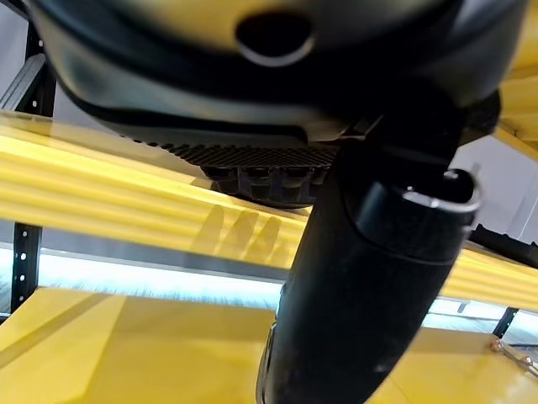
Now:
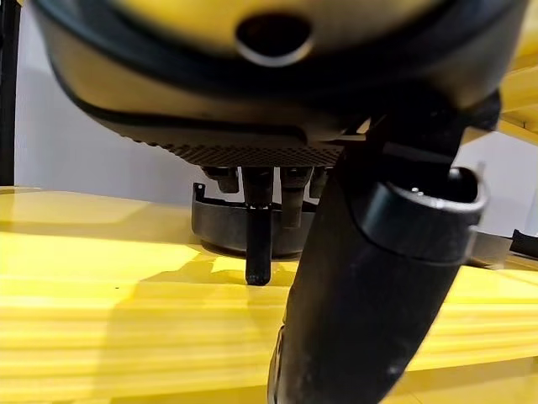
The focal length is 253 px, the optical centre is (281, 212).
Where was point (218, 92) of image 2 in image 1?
on the gripper
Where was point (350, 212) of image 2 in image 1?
on the gripper
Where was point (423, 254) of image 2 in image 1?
on the gripper
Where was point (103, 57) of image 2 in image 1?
on the gripper
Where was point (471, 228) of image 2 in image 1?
on the gripper
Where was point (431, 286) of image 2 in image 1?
on the gripper
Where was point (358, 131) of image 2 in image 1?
on the gripper
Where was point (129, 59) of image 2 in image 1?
on the gripper
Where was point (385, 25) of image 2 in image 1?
on the gripper
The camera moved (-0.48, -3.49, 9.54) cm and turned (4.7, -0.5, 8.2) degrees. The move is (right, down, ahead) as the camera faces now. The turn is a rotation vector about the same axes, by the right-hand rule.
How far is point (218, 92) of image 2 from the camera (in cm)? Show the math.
In image 1: it moves with the camera, so can't triangulate
Depth: about 5.1 cm
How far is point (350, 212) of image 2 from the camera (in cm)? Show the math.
In image 1: it moves with the camera, so can't triangulate
Depth: about 6.8 cm
